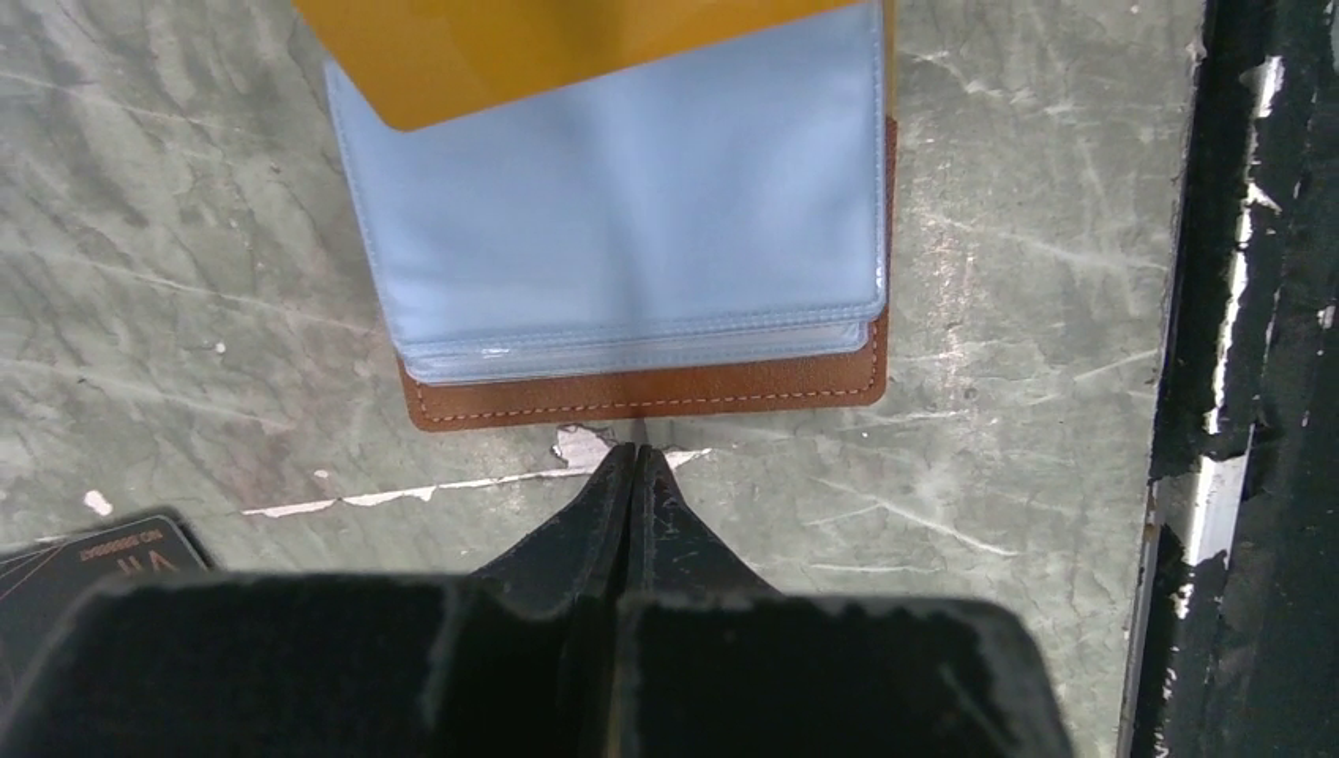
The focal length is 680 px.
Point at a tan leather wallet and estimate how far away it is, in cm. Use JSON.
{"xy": [829, 379], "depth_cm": 14.5}
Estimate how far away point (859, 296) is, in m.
0.125
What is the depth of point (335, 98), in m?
0.116
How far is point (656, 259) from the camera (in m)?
0.123
